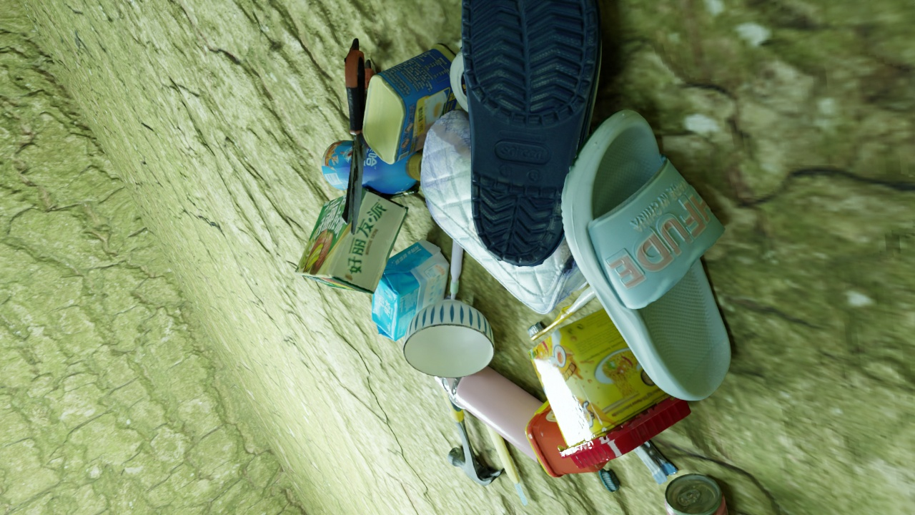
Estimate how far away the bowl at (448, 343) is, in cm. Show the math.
Opposite edges: (402, 346), (493, 346)
True size across the line of sight ≈ 11.7 cm
Size in the image = 493 - 402 = 91 px
Focal length ≈ 660 px
Depth = focal length * true size / size in the image = 660 * 11.7 / 91 = 84.9 cm
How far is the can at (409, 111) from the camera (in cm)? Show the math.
Opposite edges: (444, 45), (387, 163)
True size across the line of sight ≈ 13.1 cm
Size in the image = sqrt((444 - 387)^2 + (163 - 45)^2) = 131 px
Depth = focal length * true size / size in the image = 660 * 13.1 / 131 = 66.0 cm
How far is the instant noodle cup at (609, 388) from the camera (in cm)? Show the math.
Opposite edges: (558, 328), (635, 448)
True size across the line of sight ≈ 13.8 cm
Size in the image = sqrt((635 - 558)^2 + (448 - 328)^2) = 143 px
Depth = focal length * true size / size in the image = 660 * 13.8 / 143 = 63.7 cm
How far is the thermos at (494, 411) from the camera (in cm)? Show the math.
Opposite edges: (454, 394), (535, 454)
True size across the line of sight ≈ 13.2 cm
Size in the image = sqrt((535 - 454)^2 + (454 - 394)^2) = 101 px
Depth = focal length * true size / size in the image = 660 * 13.2 / 101 = 86.3 cm
